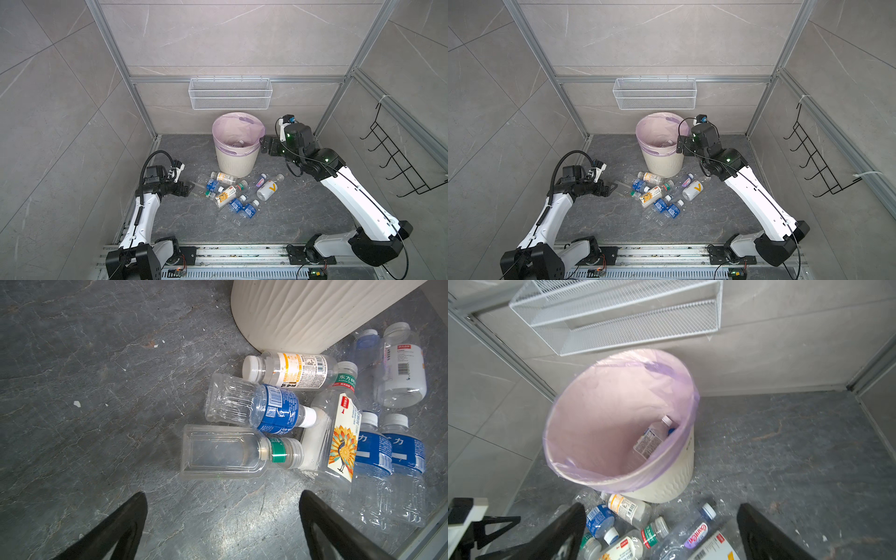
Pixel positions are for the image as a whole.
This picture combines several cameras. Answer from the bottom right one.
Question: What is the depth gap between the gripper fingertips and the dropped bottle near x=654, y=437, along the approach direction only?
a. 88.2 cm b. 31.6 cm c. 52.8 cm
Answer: b

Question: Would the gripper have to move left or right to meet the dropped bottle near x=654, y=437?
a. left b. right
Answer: a

